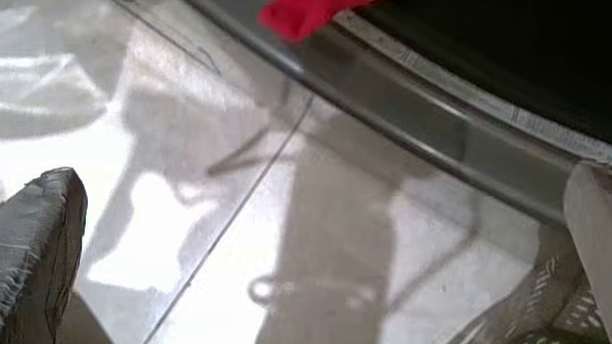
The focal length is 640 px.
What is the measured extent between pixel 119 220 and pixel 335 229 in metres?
0.234

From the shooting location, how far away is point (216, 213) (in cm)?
69.0

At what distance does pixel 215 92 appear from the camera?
2.277 feet

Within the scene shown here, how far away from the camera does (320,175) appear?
0.691m

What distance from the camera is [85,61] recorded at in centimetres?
69.2

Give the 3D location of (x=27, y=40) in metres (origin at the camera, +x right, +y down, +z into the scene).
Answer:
(-0.303, -0.143, 0.691)

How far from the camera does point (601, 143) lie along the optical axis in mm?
332

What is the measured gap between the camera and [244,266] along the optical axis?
2.259 ft

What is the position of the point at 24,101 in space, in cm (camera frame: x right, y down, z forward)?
(-30.7, -7.7, 68.9)

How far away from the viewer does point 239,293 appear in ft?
2.257

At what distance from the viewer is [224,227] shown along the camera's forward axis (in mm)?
690

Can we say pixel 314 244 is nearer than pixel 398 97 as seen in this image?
No

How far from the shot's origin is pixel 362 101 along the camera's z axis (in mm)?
364

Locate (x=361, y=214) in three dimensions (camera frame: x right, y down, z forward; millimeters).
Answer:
(58, 46, 689)

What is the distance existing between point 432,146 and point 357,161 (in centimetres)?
33.1

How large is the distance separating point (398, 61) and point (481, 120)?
2.13 inches

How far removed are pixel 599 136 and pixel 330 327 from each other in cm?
41.9

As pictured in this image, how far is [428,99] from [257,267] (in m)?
0.383

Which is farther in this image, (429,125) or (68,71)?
(68,71)

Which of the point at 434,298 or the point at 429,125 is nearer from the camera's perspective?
the point at 429,125

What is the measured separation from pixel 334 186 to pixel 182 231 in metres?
0.171
